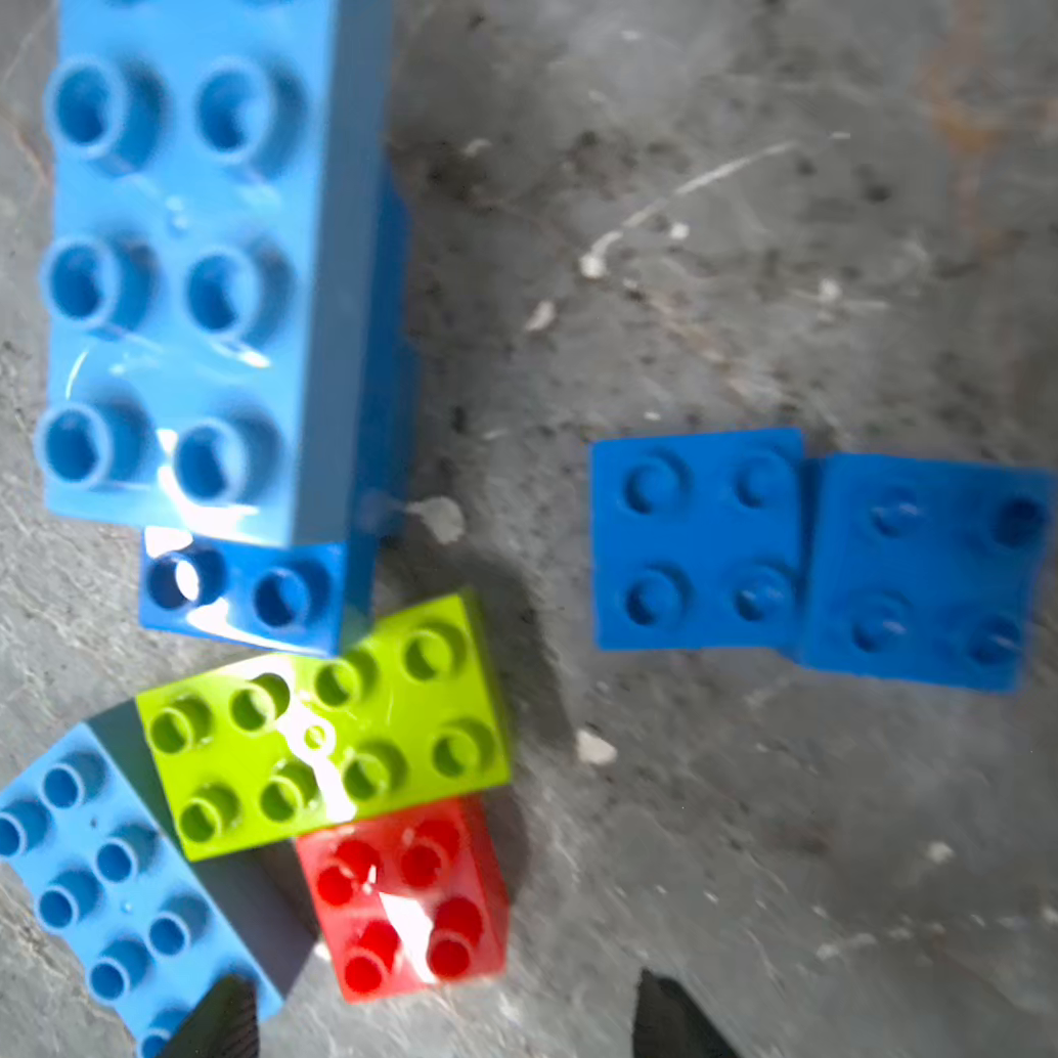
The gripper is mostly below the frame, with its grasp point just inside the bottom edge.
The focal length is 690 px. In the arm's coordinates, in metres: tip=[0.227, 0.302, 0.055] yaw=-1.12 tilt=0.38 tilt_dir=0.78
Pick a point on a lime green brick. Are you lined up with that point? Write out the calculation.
Lime green brick: at (326, 723)
Spot straight below the gripper: (480, 905)
Gap right in the image ≈ -0.027 m
Gap up in the image ≈ 0.030 m
Image right, in the arm's axes = (cos(yaw), sin(yaw)) = (cos(-1.12), sin(-1.12)) = (0.436, -0.900)
Image up, in the arm's axes = (-sin(yaw), cos(yaw)) = (0.900, 0.436)
Move = gap right * image right + gap up * image up = -0.027 * (0.436, -0.900) + 0.030 * (0.900, 0.436) = (0.015, 0.037) m
New position = tip + move = (0.227, 0.302) + (0.015, 0.037) = (0.242, 0.339) m
Distance to move = sqrt(0.015^2 + 0.037^2) = 0.040 m
Lined up (within 0.02 m)? 0.040 >= 0.02, so no
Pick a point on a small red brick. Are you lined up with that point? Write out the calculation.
Small red brick: at (407, 902)
Spot straight below the gripper: (480, 905)
Gap right in the image ≈ -0.013 m
Gap up in the image ≈ -0.002 m
Image right, in the arm's axes = (cos(yaw), sin(yaw)) = (cos(-1.12), sin(-1.12)) = (0.436, -0.900)
Image up, in the arm's axes = (-sin(yaw), cos(yaw)) = (0.900, 0.436)
Move = gap right * image right + gap up * image up = -0.013 * (0.436, -0.900) + (-0.002) * (0.900, 0.436) = (-0.007, 0.011) m
New position = tip + move = (0.227, 0.302) + (-0.007, 0.011) = (0.220, 0.313) m
Distance to move = sqrt((-0.007)^2 + 0.011^2) = 0.013 m
Lined up (within 0.02 m)? 0.013 < 0.02, so yes
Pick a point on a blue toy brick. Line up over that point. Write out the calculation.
Blue toy brick: at (253, 596)
Spot straight below the gripper: (480, 905)
Gap right in the image ≈ -0.029 m
Gap up in the image ≈ 0.052 m
Image right, in the arm's axes = (cos(yaw), sin(yaw)) = (cos(-1.12), sin(-1.12)) = (0.436, -0.900)
Image up, in the arm's axes = (-sin(yaw), cos(yaw)) = (0.900, 0.436)
Move = gap right * image right + gap up * image up = -0.029 * (0.436, -0.900) + 0.052 * (0.900, 0.436) = (0.034, 0.049) m
New position = tip + move = (0.227, 0.302) + (0.034, 0.049) = (0.261, 0.351) m
Distance to move = sqrt(0.034^2 + 0.049^2) = 0.060 m
Already lined up (within 0.02 m)? 0.060 >= 0.02, so no
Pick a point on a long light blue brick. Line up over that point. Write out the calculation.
Long light blue brick: at (199, 265)
Spot straight below the gripper: (480, 905)
Gap right in the image ≈ -0.026 m
Gap up in the image ≈ 0.086 m
Image right, in the arm's axes = (cos(yaw), sin(yaw)) = (cos(-1.12), sin(-1.12)) = (0.436, -0.900)
Image up, in the arm's axes = (-sin(yaw), cos(yaw)) = (0.900, 0.436)
Move = gap right * image right + gap up * image up = -0.026 * (0.436, -0.900) + 0.086 * (0.900, 0.436) = (0.066, 0.061) m
New position = tip + move = (0.227, 0.302) + (0.066, 0.061) = (0.293, 0.363) m
Distance to move = sqrt(0.066^2 + 0.061^2) = 0.090 m
Already lined up (within 0.02 m)? 0.090 >= 0.02, so no
